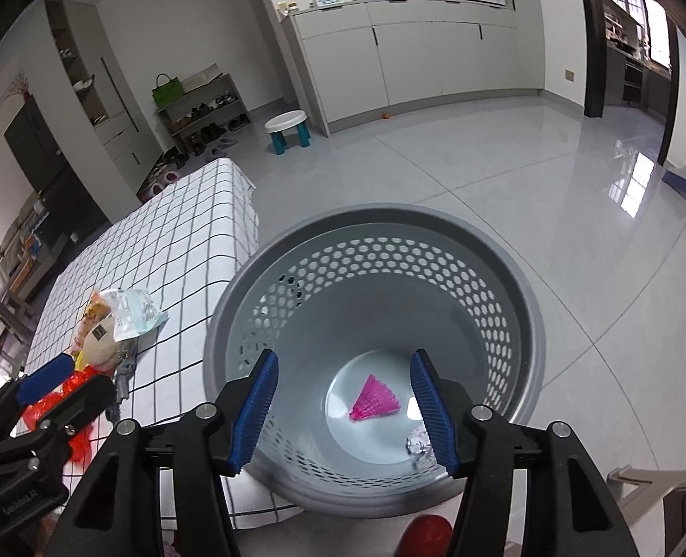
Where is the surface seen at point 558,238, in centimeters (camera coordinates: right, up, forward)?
(72.1, 14.5, 74.8)

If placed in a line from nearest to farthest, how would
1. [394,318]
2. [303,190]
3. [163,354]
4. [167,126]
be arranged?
[163,354] → [394,318] → [303,190] → [167,126]

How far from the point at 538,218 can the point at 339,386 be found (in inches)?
35.15

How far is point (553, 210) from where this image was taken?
2.723 ft

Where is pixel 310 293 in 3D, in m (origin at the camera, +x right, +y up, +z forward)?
(-0.037, -0.017, 0.325)

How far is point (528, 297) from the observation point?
6.96 inches

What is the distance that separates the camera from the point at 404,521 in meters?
0.408

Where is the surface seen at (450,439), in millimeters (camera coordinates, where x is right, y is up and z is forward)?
(30, -44, 66)

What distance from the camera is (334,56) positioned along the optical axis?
123.1 centimetres

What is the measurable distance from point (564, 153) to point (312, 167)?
1372 mm

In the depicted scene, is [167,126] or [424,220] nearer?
[424,220]

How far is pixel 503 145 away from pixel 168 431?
158.6 cm

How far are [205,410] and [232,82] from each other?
3032 mm

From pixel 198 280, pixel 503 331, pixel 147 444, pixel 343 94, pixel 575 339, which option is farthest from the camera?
pixel 343 94

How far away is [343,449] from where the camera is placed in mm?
358

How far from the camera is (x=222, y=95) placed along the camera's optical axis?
7.218 ft

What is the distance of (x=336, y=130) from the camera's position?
1.601m

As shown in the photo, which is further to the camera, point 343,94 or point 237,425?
point 343,94

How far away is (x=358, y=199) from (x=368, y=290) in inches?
32.68

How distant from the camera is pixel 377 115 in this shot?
5.247 ft

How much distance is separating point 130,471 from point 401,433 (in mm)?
388

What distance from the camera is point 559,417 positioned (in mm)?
442

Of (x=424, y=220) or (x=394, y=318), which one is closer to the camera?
(x=424, y=220)
